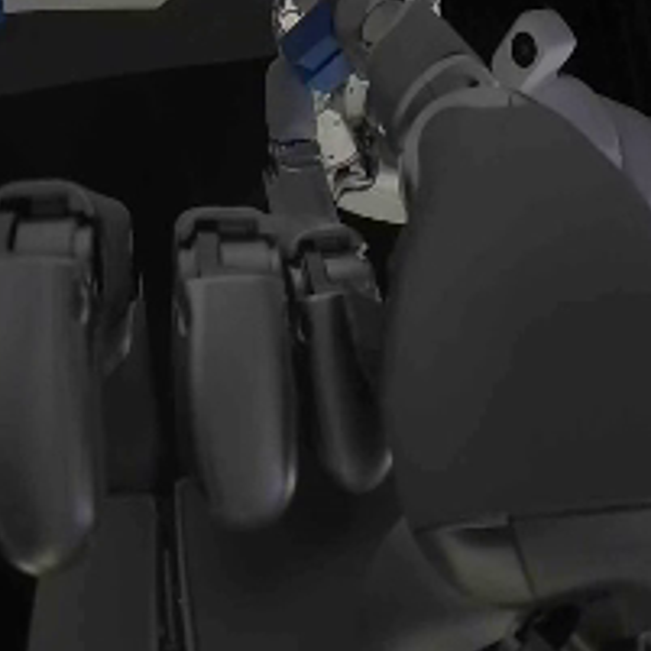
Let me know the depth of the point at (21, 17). 8.0 inches
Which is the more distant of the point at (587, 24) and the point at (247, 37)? the point at (587, 24)
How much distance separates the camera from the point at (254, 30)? 19.7 inches
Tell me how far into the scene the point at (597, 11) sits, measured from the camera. 32.1 inches
